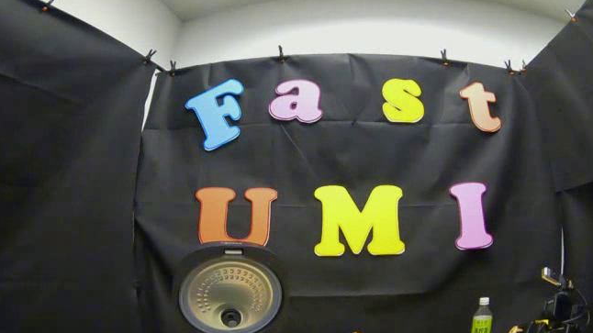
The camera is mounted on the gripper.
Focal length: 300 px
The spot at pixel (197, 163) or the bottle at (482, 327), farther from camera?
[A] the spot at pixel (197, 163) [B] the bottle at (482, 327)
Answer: A
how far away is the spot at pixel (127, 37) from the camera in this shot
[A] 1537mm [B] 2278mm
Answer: A
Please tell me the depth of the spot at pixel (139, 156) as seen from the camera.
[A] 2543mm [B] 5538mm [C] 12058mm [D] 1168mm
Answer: D
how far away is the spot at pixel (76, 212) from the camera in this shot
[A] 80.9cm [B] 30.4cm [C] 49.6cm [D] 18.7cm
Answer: A
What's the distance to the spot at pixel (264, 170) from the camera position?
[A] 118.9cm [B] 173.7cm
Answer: A
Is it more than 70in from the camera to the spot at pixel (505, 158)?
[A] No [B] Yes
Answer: A
